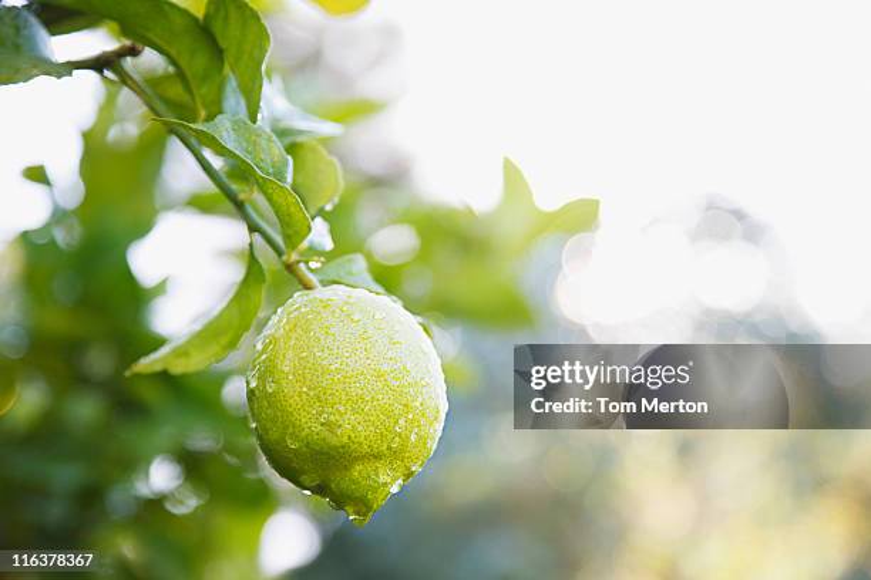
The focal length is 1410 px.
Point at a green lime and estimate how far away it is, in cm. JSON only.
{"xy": [347, 397], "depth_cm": 40.4}
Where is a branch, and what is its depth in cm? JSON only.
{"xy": [215, 175], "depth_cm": 44.7}
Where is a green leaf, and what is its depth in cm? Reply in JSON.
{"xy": [258, 167], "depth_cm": 40.1}
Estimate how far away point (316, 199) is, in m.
0.496
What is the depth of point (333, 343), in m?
0.409
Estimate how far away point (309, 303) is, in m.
0.425
